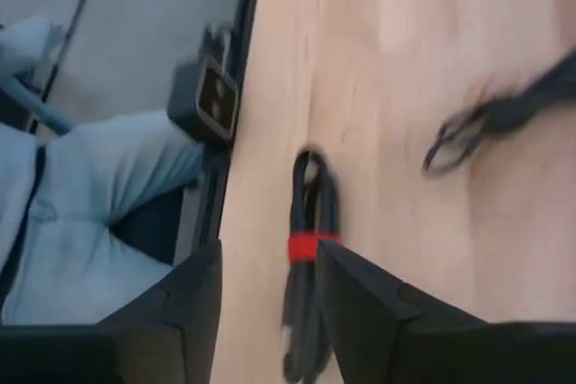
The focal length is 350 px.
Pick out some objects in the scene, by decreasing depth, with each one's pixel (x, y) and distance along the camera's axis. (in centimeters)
1. black box: [204, 101], 23.0 cm
2. black bundled cable: [315, 217], 19.6 cm

